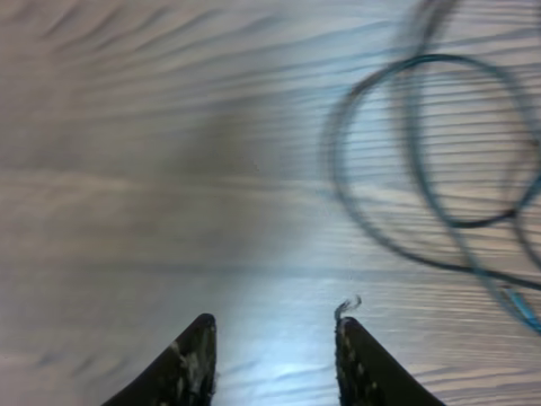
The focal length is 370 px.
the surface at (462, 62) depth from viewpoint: 26.6 centimetres.
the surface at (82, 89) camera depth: 27.3 centimetres.
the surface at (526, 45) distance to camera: 26.3 centimetres.
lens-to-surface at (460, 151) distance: 28.0 centimetres.
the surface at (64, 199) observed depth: 29.1 centimetres.
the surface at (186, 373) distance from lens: 6.8 centimetres.
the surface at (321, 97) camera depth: 27.3 centimetres.
